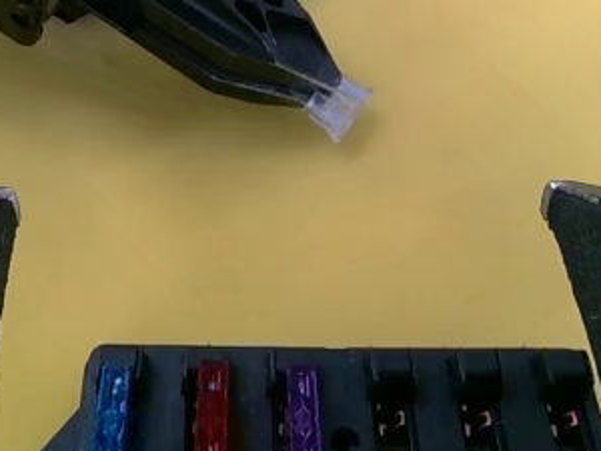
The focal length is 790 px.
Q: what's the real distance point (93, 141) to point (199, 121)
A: about 2.7 centimeters
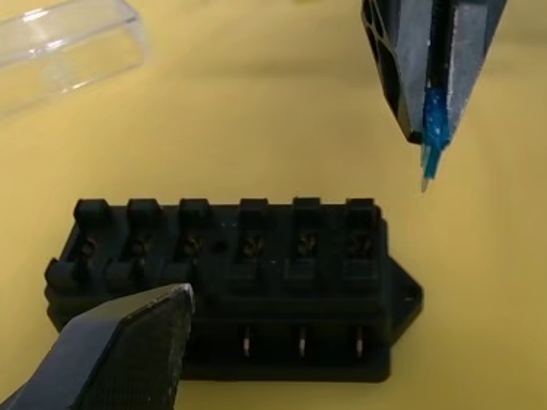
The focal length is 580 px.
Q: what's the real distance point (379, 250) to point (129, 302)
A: about 7.4 centimeters
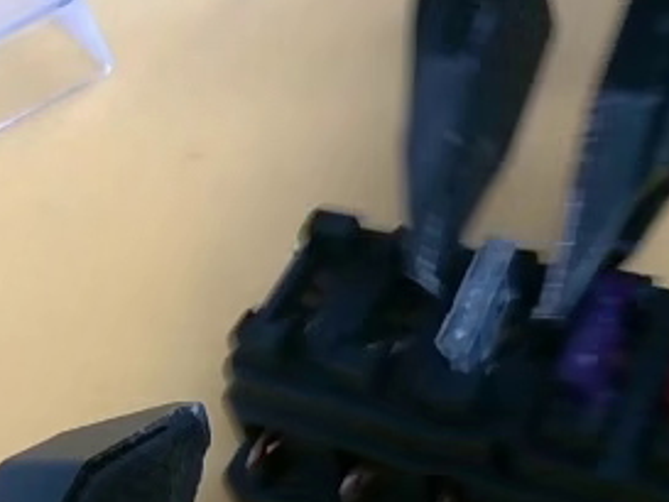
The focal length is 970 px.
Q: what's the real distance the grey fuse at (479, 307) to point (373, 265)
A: about 2.0 centimeters
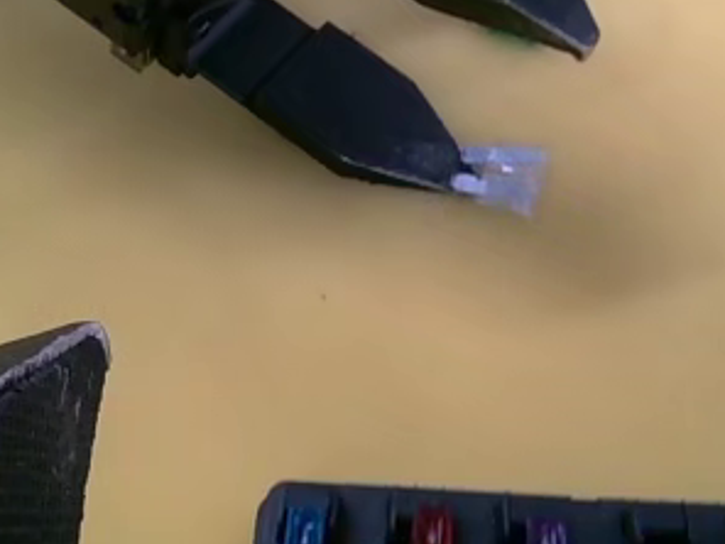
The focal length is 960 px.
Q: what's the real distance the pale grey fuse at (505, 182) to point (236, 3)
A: about 7.2 centimeters
